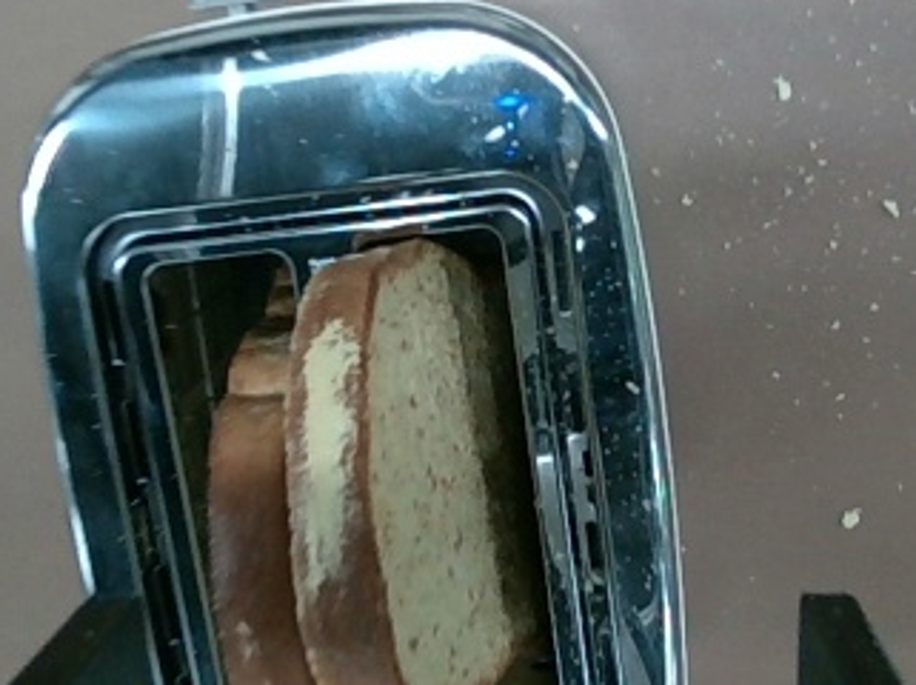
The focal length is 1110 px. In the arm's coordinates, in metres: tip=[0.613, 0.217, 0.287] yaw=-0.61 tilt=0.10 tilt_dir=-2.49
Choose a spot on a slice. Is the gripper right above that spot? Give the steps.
Slice: pixel (412, 515)
Spot straight below the gripper: (516, 377)
Offset right in the image ≈ -0.021 m
Offset up in the image ≈ -0.017 m
Image right, in the arm's axes = (cos(yaw), sin(yaw)) = (cos(-0.61), sin(-0.61)) = (0.820, -0.573)
Image up, in the arm's axes = (-sin(yaw), cos(yaw)) = (0.573, 0.820)
Move = offset right × image right + offset up × image up = -0.021 × (0.820, -0.573) + (-0.017) × (0.573, 0.820) = (-0.027, -0.002) m
New position = tip + move = (0.613, 0.217) + (-0.027, -0.002) = (0.586, 0.215) m
Distance to move = √((-0.027)² + (-0.002)²) = 0.027 m
Lined up (within 0.02 m)? 0.027 ≥ 0.02, so no
